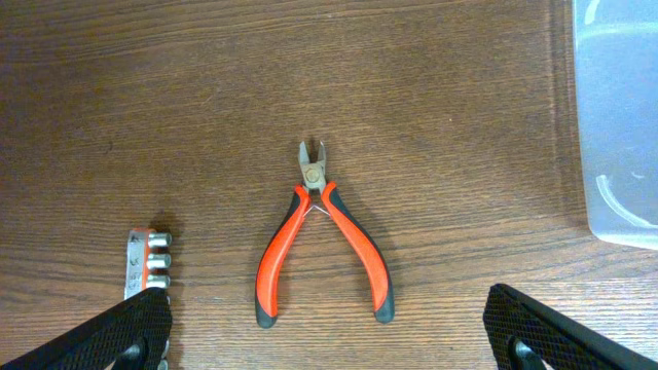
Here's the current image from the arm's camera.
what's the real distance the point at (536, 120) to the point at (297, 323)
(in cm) 18.0
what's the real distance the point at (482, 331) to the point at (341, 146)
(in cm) 13.0
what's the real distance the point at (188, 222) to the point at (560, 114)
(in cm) 23.1
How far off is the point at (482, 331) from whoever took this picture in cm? 17.9
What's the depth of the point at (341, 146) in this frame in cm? 20.4
